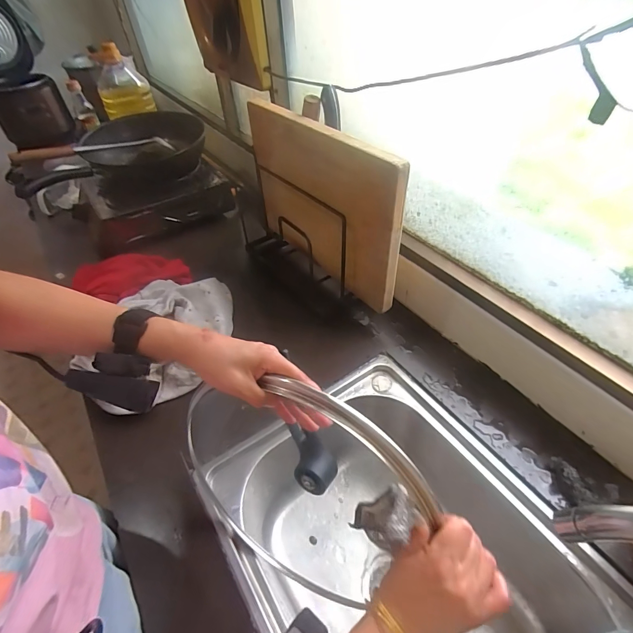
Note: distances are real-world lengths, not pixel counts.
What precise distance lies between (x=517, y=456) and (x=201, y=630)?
1.530 ft

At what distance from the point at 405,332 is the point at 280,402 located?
16.68 inches

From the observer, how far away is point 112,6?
150.1 centimetres

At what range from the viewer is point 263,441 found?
0.568 metres

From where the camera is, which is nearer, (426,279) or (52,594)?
(52,594)

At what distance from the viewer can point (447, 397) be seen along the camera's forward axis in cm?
61.4

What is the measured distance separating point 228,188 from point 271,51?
0.349 metres

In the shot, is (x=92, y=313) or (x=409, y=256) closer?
(x=92, y=313)

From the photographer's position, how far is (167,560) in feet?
1.533

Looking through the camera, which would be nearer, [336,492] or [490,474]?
[490,474]

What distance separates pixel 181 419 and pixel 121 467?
0.342ft

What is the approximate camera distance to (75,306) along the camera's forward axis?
34.2cm

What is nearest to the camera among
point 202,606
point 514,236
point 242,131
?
point 202,606

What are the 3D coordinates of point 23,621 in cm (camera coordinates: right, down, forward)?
(-19.3, 20.0, 24.1)

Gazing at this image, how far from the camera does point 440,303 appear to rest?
2.245ft

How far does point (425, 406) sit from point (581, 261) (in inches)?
16.90

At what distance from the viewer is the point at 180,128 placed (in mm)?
951

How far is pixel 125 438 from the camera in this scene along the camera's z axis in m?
0.578

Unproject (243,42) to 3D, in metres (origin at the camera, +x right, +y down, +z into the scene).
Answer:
(-0.153, -0.577, 0.774)

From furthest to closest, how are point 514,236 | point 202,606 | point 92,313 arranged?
point 514,236
point 202,606
point 92,313

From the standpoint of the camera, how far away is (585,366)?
0.501m

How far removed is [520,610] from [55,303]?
2.460 ft

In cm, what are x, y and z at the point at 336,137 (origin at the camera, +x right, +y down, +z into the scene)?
(3.0, -27.2, 55.7)
